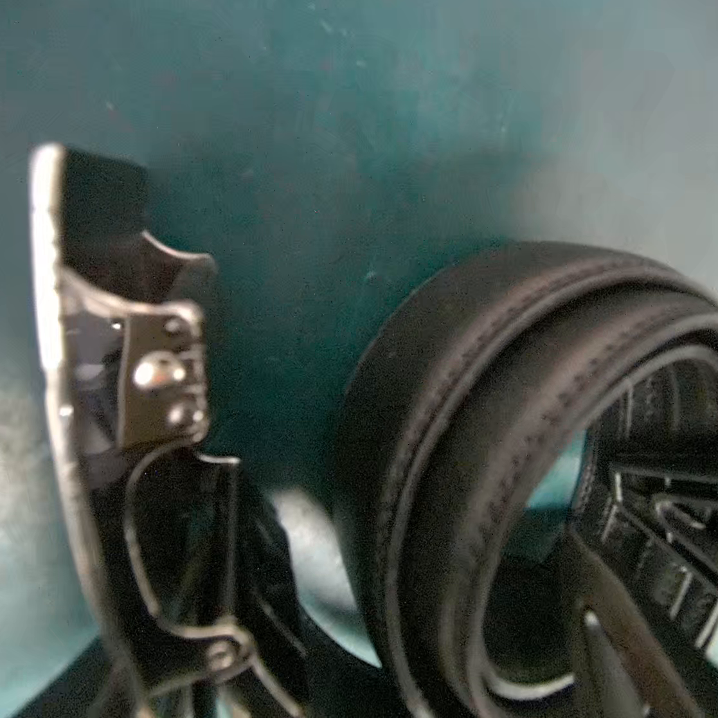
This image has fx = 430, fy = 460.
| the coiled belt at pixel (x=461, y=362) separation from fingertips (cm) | 5.1 |
